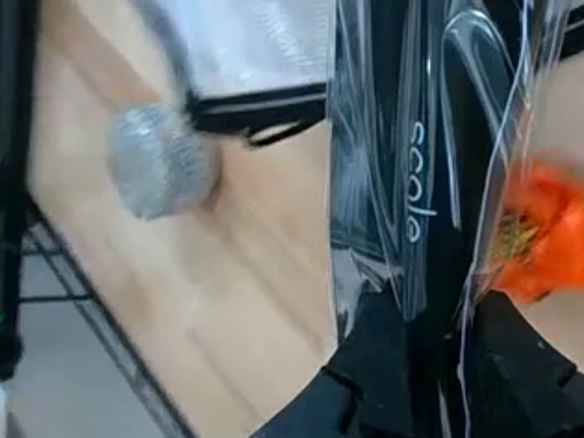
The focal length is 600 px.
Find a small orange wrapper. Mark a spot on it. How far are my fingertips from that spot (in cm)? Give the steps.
Where the fingertips would meet: pixel (438, 326), depth ≈ 10.9 cm
Small orange wrapper: pixel (544, 244), depth ≈ 19.6 cm
Ahead = object depth - fingertip depth = 19.6 - 10.9 = 8.7 cm
Right of the fingertips ≈ 4.3 cm
Down from the fingertips ≈ -1.2 cm
Straight-line distance = √(ahead² + right² + down²) = √(8.7² + 4.3² + (-1.2)²) = 9.8 cm
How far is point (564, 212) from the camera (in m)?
0.192
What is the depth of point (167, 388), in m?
0.445
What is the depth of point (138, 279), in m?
0.435
